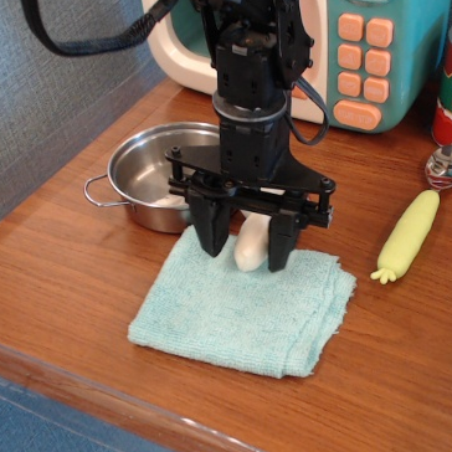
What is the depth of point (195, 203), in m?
0.450
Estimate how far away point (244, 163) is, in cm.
42.4
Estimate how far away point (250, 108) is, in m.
0.399
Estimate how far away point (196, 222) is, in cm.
46.1
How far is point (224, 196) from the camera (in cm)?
45.3
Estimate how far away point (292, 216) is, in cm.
43.6
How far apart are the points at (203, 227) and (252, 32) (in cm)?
12.4
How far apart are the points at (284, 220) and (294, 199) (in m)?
0.014
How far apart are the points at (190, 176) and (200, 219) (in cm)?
2.7
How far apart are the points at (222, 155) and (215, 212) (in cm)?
4.7
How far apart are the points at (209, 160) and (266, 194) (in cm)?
3.9
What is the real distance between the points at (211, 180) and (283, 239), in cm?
5.6
